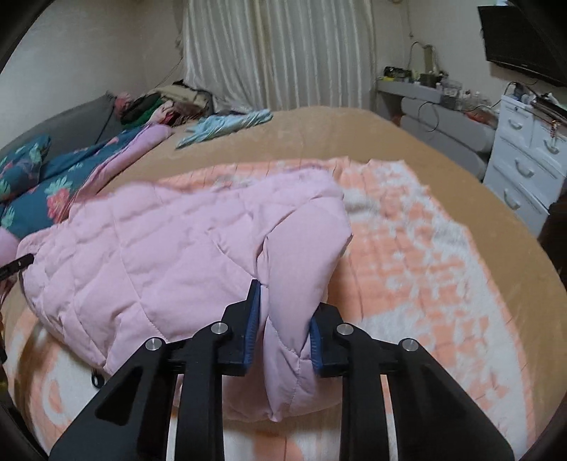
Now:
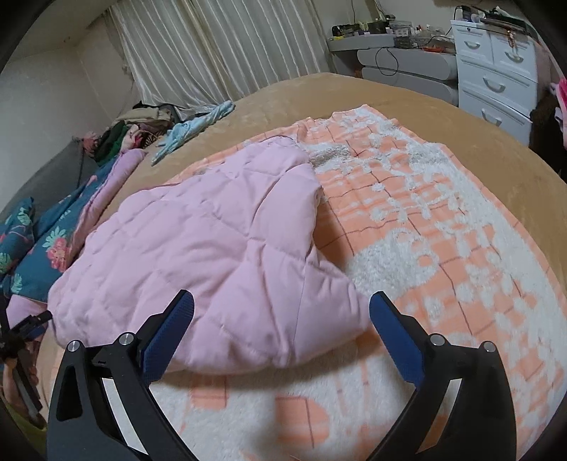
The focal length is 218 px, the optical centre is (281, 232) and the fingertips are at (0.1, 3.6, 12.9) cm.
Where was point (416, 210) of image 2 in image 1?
[427, 288]
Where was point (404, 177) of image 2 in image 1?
[424, 252]
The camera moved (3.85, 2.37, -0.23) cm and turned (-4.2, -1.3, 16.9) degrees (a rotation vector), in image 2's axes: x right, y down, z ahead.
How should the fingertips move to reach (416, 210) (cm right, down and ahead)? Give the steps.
Same point in image 1: (427, 288)
Lens distortion: too large to triangulate
Estimated depth ≈ 22.1 cm
Right of the camera ≈ 16.0 cm
Down from the camera ≈ -2.6 cm
Offset = (right, down, depth) - fingertips = (16.0, -2.6, 22.1) - (0.1, 3.6, 12.9) = (15.9, -6.2, 9.2) cm
Between the fingers? no
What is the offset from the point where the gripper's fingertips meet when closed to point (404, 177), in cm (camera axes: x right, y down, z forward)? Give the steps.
Same point in image 1: (424, 252)
Lens distortion: too large to triangulate
Estimated depth ≈ 26.4 cm
Right of the camera ≈ 17.3 cm
Down from the camera ≈ -7.7 cm
Offset = (right, down, depth) - fingertips = (17.3, -7.7, 26.4) - (0.1, 3.6, 12.9) = (17.2, -11.3, 13.5) cm
Between the fingers? no
